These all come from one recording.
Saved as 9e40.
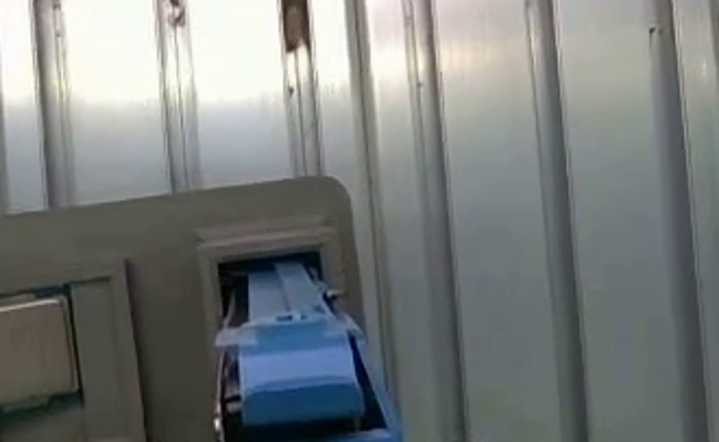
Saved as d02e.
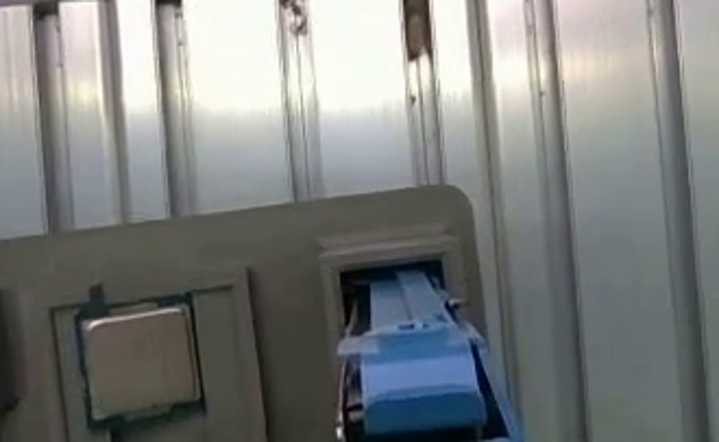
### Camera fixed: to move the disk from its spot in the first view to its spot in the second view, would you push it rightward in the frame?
Yes.

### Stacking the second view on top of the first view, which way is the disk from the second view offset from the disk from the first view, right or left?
Right.

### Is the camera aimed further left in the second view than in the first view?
Yes.

